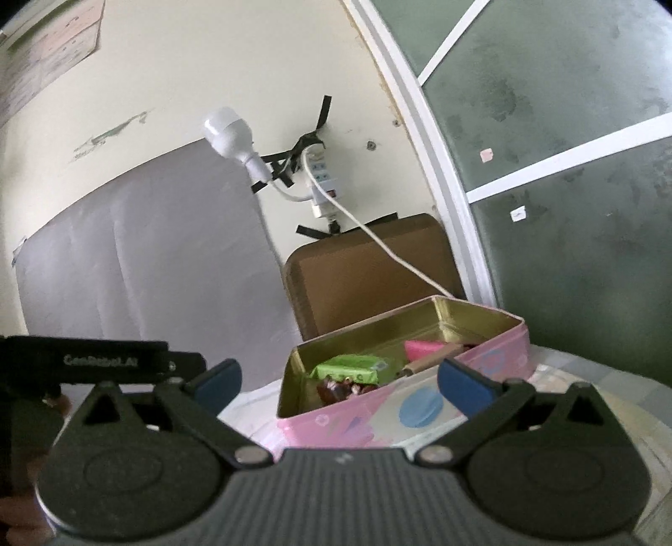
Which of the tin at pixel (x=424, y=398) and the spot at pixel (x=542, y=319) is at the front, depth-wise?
the tin at pixel (x=424, y=398)
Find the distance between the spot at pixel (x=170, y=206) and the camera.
23.6 in
